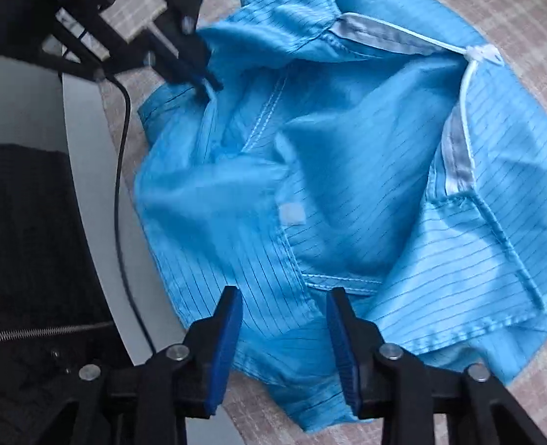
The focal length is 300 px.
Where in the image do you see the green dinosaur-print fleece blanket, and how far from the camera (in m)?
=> The camera can't see the green dinosaur-print fleece blanket from here.
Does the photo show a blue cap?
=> no
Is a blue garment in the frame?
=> yes
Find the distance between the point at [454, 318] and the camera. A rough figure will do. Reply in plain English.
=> The depth is 0.11 m.
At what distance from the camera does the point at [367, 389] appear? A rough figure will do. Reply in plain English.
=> I'd estimate 0.07 m.
